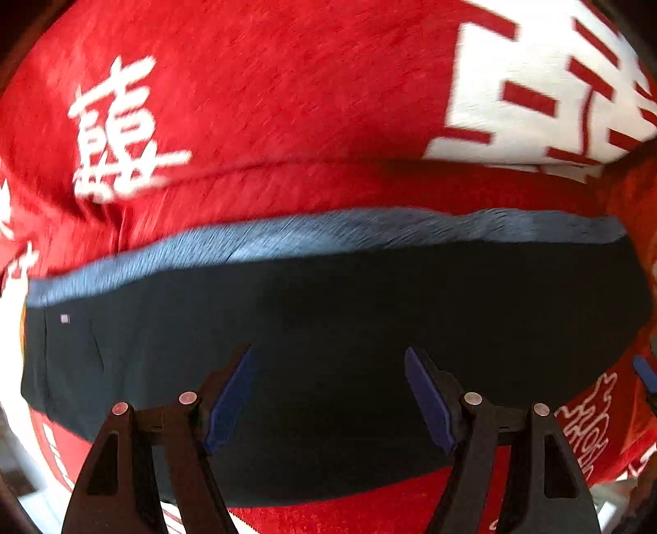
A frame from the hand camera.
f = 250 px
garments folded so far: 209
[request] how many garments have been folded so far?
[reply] 209 garments have been folded so far.
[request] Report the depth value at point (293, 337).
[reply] 0.143 m.
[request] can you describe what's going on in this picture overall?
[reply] a dark piece of folded fabric with a blue-grey edge is lying on a bright red cloth printed with white characters. two dark gripper fingers with blue pads reach in from the bottom of the view.
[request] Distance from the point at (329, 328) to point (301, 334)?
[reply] 0.016 m.
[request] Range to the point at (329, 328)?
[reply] 0.144 m.
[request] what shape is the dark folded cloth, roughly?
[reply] a long strip with rounded ends
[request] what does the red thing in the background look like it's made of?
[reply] it looks like soft, slightly fuzzy fabric.
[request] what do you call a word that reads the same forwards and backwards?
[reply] it's called a palindrome.
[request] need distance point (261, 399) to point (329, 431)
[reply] 0.043 m.
